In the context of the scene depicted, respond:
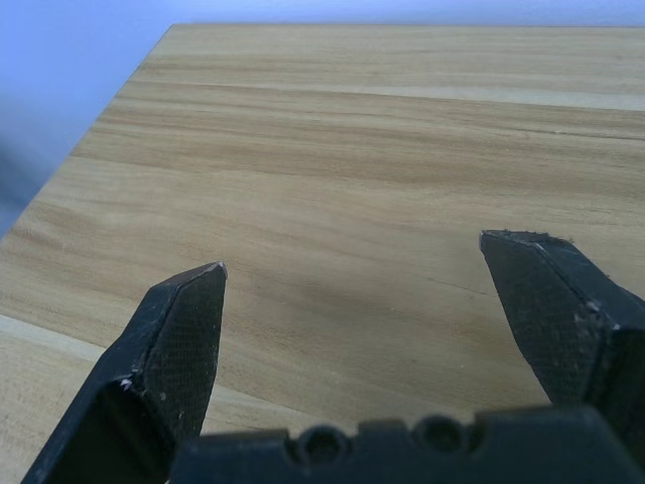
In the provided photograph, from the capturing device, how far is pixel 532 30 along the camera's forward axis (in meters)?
0.184

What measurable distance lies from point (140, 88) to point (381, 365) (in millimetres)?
191

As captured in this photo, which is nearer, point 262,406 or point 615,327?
point 615,327

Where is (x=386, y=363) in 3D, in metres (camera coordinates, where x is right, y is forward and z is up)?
(0.018, 0.116, -0.036)

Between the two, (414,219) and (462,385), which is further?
(414,219)

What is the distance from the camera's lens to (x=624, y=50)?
16.8cm

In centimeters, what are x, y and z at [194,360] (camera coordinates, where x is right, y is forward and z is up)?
(-2.8, 8.5, -2.6)

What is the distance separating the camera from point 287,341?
0.123m

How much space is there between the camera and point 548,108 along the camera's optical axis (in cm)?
15.6

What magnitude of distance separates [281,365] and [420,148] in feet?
0.318

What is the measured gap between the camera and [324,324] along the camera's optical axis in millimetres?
125

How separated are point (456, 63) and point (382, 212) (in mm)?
87

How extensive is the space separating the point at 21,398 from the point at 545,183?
187 millimetres

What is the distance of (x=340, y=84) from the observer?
18.5 cm

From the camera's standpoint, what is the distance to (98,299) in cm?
14.2

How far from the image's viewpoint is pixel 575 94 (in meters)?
0.158

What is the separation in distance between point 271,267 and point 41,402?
83 millimetres

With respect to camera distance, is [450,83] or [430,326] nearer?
[430,326]

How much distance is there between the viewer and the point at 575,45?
0.174 m

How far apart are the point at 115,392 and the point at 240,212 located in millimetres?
102

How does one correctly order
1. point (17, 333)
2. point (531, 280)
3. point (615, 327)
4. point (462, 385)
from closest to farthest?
point (615, 327) → point (531, 280) → point (462, 385) → point (17, 333)

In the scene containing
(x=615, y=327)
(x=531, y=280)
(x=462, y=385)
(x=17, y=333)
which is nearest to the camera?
(x=615, y=327)

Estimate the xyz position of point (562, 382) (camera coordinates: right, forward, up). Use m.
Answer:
(0.043, 0.071, -0.025)
